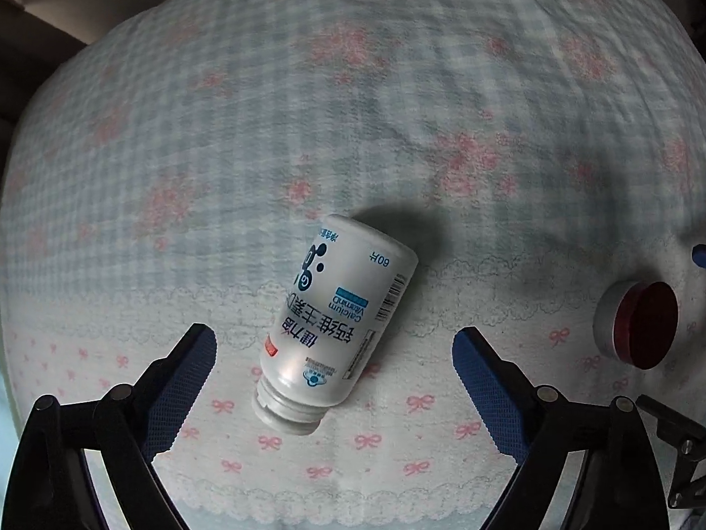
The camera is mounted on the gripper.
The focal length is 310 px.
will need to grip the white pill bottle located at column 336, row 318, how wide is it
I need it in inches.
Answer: 1.7
